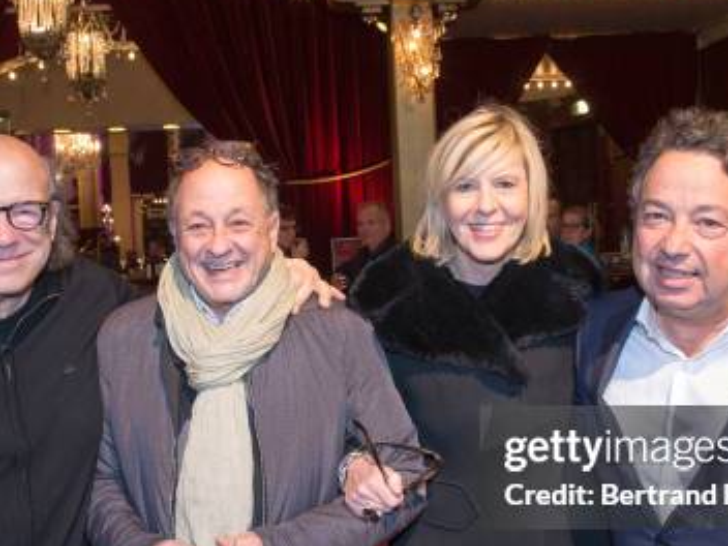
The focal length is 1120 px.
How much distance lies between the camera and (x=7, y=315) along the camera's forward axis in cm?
195

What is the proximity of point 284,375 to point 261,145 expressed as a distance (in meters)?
7.28

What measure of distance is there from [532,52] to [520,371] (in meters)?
9.91

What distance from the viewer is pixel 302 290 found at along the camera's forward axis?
6.83ft

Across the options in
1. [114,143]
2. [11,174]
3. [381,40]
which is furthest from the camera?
[114,143]

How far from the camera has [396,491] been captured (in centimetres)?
186

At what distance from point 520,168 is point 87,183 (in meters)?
11.5

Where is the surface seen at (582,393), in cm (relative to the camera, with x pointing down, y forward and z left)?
(22, 204, -40)

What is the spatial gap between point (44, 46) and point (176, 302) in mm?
5369

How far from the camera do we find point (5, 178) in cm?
191

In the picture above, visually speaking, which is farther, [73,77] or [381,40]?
[381,40]

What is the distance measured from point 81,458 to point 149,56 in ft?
24.3

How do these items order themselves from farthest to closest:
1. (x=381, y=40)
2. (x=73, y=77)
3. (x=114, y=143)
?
1. (x=114, y=143)
2. (x=381, y=40)
3. (x=73, y=77)

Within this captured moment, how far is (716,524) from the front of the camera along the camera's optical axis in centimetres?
175

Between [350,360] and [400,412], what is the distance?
5.1 inches

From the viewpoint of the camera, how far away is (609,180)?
12.5 m

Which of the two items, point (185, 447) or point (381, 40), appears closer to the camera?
point (185, 447)

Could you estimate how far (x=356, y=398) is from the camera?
1991 mm

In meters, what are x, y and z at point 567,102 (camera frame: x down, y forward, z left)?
(-1.97, 13.01, -2.35)

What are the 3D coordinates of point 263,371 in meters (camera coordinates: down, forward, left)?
(0.17, 1.96, 0.18)

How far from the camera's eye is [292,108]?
930 cm

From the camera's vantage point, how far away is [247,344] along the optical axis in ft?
6.32

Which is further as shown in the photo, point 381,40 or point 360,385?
point 381,40
